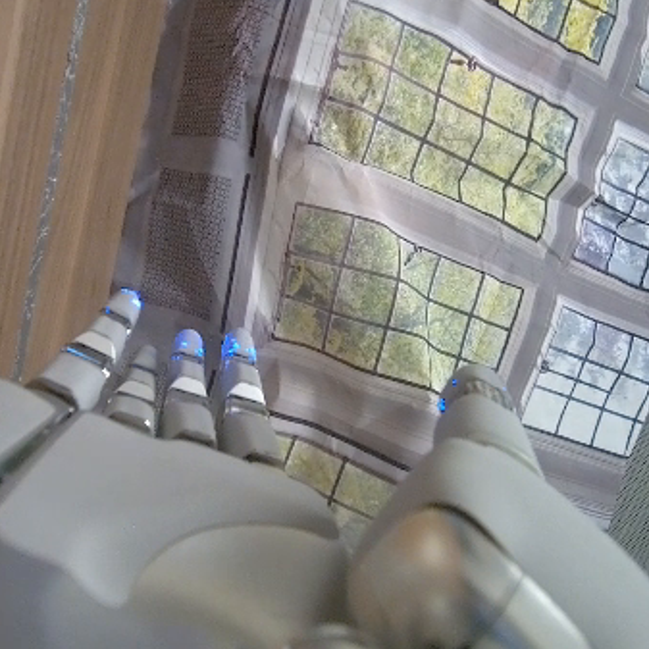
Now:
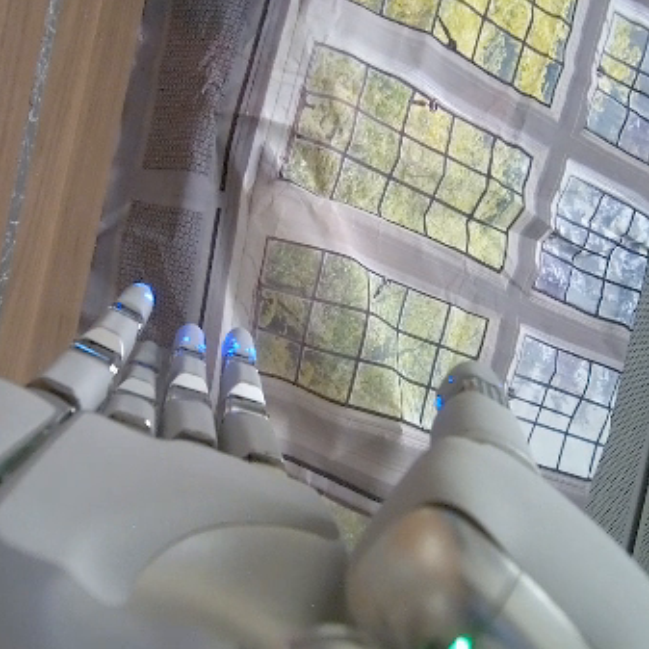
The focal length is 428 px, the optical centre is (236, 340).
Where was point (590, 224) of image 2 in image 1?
[637, 190]
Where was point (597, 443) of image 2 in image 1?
[636, 420]
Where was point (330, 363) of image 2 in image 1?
[358, 330]
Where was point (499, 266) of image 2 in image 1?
[537, 234]
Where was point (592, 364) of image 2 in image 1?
[633, 338]
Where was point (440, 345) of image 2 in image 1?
[471, 315]
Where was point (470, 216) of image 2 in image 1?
[508, 182]
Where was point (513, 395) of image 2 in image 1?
[546, 369]
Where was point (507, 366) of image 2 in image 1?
[541, 339]
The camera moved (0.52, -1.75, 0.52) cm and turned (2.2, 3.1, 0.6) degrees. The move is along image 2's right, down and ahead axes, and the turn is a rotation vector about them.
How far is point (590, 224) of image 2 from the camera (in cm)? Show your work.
Same point in image 1: (637, 190)
Lens distortion: small, but non-square pixels can throw off triangulation
Depth: about 63.3 cm
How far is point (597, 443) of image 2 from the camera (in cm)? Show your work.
Same point in image 1: (636, 420)
Lens distortion: small, but non-square pixels can throw off triangulation
Depth: about 67.0 cm
